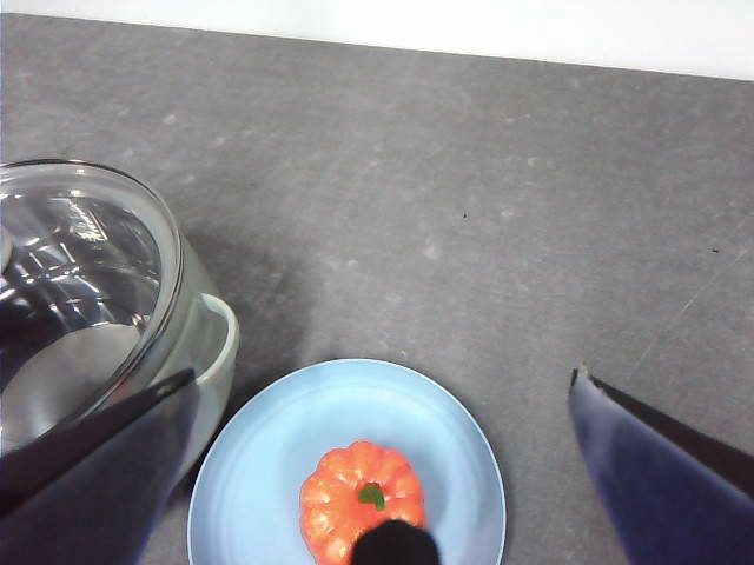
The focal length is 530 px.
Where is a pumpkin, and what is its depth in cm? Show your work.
Position in the image: (361, 511)
Edges: (301, 526), (413, 471)
Size in the image = √((413 - 301)² + (526 - 471)²) = 125 px
True size ≈ 7.1 cm
Depth = focal length × true size / size in the image = 530 × 7.1 / 125 = 30.1 cm
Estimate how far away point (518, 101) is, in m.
0.616
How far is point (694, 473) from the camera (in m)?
0.086
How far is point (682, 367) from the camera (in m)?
0.407
